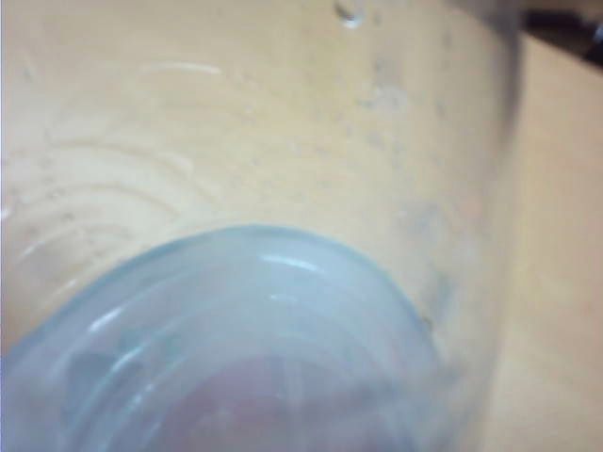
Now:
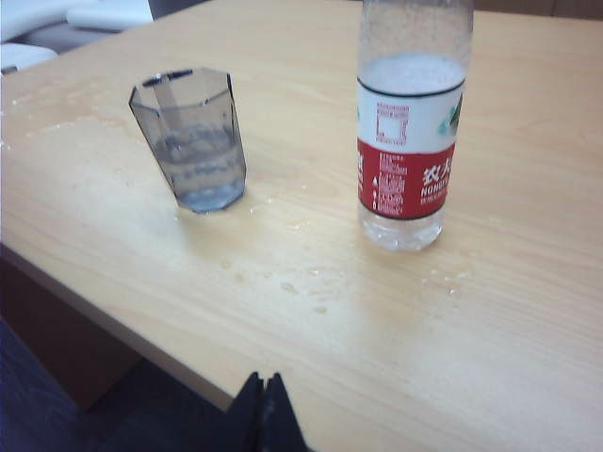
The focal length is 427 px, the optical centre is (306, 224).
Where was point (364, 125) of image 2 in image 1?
out of view
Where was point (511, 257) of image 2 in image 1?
out of view
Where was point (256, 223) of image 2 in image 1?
out of view
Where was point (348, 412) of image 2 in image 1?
out of view
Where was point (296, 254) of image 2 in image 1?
out of view
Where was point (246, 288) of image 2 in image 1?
out of view
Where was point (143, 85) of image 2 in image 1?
out of view
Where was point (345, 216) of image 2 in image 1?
out of view
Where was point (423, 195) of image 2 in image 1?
out of view
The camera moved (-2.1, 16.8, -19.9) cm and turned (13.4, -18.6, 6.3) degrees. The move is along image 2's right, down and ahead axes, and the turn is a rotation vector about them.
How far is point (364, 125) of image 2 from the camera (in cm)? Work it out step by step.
Same point in image 1: out of view, so can't triangulate
Estimated depth ≈ 25.9 cm
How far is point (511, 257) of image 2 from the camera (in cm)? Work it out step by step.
Same point in image 1: out of view, so can't triangulate
Estimated depth ≈ 30.8 cm
